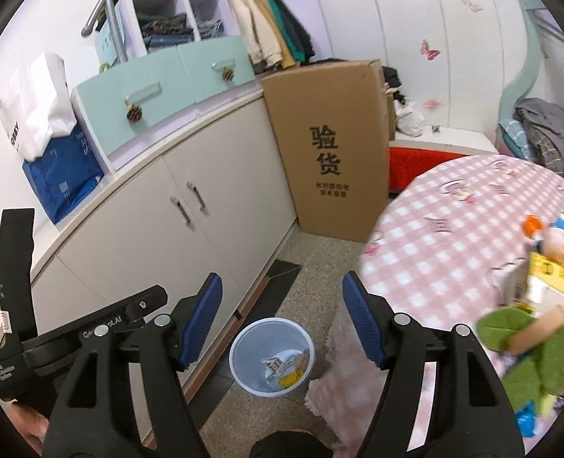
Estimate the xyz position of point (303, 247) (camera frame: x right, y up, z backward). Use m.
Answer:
(0.114, -0.097, -1.171)

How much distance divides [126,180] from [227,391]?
0.822 m

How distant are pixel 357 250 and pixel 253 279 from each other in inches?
20.39

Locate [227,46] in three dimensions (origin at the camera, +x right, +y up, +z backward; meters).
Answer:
(-0.221, 0.730, -0.661)

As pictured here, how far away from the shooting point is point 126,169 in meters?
0.461

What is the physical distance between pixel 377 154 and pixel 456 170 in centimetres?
55.9

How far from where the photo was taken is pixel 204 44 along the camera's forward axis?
0.578m

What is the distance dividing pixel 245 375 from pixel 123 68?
989 mm

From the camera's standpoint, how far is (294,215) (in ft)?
3.968

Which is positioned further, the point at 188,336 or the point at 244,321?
the point at 244,321

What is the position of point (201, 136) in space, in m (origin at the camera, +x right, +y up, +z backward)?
(-0.245, 0.279, -0.614)

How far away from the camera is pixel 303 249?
1.159 m

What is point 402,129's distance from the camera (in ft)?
3.356

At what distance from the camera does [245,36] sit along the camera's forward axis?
70.2 cm

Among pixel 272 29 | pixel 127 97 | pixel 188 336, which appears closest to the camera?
pixel 188 336

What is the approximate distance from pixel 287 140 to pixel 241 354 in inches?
32.28

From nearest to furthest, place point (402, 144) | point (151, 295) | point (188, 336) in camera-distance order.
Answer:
point (188, 336) → point (151, 295) → point (402, 144)

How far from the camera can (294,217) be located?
1.216m

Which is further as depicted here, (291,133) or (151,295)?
(291,133)

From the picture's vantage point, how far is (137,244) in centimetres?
49.6

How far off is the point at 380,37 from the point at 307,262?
1.361m

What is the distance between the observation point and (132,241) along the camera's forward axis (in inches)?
19.06
